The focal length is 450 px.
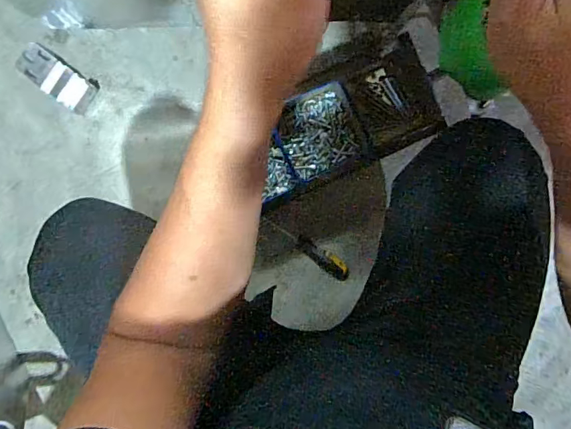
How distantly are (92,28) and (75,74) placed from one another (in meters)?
0.083

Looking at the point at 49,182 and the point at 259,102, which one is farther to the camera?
the point at 49,182

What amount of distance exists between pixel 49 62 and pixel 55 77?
0.087 feet

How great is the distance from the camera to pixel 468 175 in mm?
536

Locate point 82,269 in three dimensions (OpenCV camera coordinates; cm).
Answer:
(-23.4, 6.3, 52.8)

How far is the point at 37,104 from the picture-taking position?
0.804 m

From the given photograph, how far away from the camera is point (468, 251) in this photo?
541mm

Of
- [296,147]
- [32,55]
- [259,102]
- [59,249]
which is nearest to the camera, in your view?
[259,102]

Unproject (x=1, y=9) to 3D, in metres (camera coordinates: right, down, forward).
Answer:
(-0.487, -0.352, 0.793)

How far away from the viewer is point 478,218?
0.531 meters

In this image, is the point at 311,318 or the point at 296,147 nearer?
the point at 296,147

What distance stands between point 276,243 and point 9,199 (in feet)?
1.625

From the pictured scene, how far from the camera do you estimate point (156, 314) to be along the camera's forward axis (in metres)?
0.338

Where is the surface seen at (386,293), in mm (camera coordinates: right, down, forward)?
(134, 104, 583)

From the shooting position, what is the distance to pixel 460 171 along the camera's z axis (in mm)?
540

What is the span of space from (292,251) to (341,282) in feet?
0.352

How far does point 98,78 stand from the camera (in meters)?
0.791

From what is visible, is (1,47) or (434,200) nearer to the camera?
(434,200)

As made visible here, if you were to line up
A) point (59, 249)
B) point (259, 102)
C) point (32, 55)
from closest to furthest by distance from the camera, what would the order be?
point (259, 102) < point (59, 249) < point (32, 55)

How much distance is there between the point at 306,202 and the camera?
0.794 m

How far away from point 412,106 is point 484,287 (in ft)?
1.033

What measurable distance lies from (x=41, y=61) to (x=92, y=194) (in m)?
0.241

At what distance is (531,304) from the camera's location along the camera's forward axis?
50.0 centimetres
